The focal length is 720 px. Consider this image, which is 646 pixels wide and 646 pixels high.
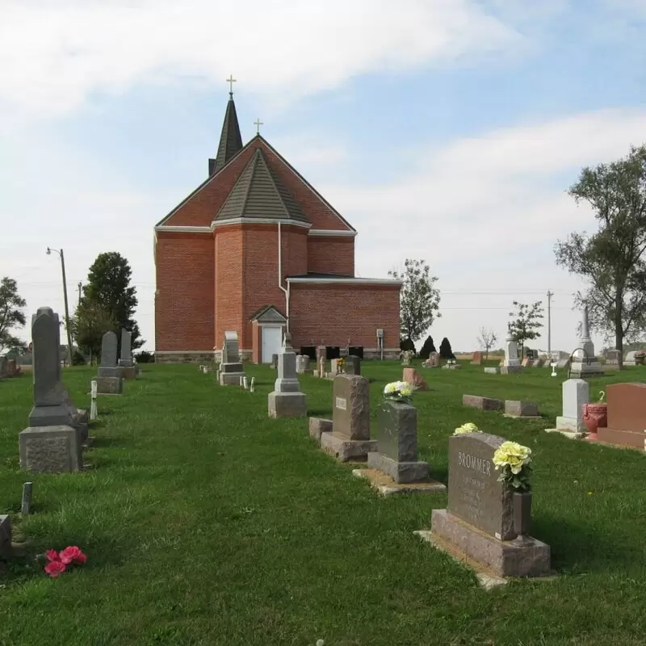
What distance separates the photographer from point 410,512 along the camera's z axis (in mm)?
6902

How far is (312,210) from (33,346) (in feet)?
128

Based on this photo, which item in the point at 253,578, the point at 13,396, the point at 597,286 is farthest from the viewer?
the point at 597,286

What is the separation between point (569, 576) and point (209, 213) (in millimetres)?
42815

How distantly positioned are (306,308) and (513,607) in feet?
123

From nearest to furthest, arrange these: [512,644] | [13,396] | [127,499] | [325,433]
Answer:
[512,644], [127,499], [325,433], [13,396]

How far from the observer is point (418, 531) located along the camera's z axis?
20.6 feet

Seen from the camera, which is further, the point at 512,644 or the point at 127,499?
the point at 127,499

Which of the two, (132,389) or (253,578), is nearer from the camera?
(253,578)

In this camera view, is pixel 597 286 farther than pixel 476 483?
Yes

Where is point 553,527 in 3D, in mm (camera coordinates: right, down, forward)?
(2003, 1778, 6242)

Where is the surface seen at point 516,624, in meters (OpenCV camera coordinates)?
(1.18, 1.84, 4.38)

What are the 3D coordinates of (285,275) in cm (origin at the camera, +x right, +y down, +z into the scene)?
(-223, -280, 4262)

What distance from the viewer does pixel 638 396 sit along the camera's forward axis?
36.4 ft

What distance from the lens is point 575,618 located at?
14.4 ft

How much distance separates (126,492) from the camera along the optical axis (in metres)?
7.88

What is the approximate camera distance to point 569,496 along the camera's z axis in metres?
7.52

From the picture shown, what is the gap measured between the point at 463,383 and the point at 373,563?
750 inches

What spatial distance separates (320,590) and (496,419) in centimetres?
974

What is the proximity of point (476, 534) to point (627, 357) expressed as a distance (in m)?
43.9

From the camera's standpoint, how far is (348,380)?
10.0 metres

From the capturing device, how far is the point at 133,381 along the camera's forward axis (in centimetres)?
2548

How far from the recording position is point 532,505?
7.05m
